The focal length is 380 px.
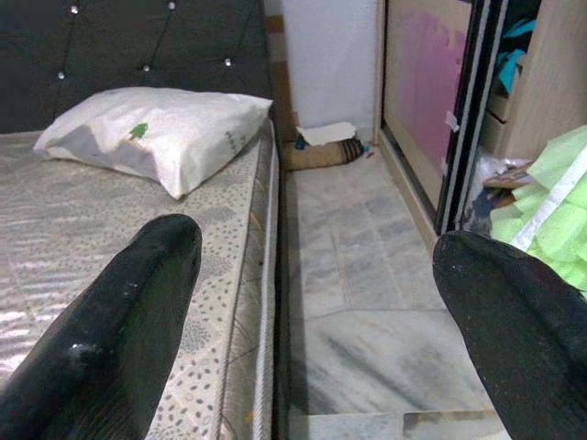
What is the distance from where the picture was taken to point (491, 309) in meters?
0.08

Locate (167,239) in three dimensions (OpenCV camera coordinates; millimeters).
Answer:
(-29, 5, 85)

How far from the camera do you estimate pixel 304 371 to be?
0.90 metres

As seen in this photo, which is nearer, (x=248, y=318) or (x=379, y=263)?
(x=248, y=318)

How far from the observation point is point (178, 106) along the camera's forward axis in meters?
0.91

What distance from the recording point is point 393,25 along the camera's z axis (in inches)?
53.55

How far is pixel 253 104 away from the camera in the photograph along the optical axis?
38.34 inches

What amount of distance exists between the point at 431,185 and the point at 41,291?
1008 mm

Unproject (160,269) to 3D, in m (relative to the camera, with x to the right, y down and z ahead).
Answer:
(-0.027, 0.010, 0.074)

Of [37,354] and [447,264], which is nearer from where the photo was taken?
[37,354]

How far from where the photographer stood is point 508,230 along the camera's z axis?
0.73 m

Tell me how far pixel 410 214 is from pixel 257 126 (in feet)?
2.14

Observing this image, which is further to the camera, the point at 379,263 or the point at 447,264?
the point at 379,263

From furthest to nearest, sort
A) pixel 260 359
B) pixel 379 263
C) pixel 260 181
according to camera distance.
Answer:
pixel 379 263, pixel 260 181, pixel 260 359

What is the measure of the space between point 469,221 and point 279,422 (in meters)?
0.71

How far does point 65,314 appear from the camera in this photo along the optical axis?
0.06 meters

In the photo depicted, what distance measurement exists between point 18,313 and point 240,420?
1.358 feet

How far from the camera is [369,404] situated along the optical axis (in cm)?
82.9

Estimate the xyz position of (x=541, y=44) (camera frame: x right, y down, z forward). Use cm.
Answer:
(52.4, -37.3, 79.1)

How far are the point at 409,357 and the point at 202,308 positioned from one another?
1.865ft

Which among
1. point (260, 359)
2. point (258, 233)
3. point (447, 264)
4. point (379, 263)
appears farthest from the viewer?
point (379, 263)

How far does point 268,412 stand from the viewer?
52.6 centimetres

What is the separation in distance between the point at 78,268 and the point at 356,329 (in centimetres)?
66.2
